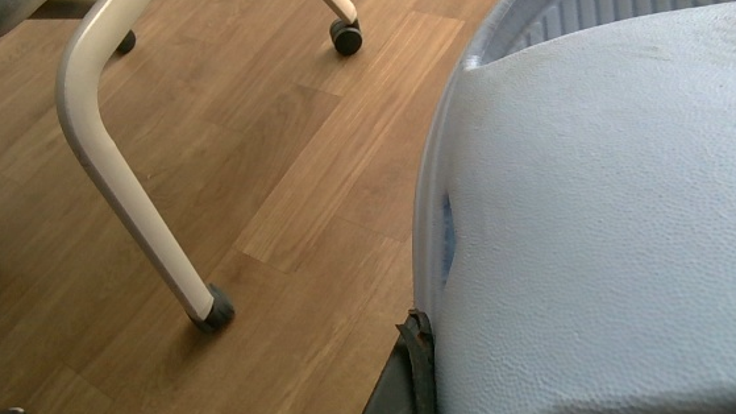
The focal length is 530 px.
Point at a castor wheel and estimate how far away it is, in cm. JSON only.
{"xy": [346, 36], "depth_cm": 82.6}
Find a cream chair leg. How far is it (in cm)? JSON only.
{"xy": [116, 11], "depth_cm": 42.3}
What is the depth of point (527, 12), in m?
0.128
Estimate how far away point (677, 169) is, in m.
0.066
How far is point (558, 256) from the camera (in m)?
0.067
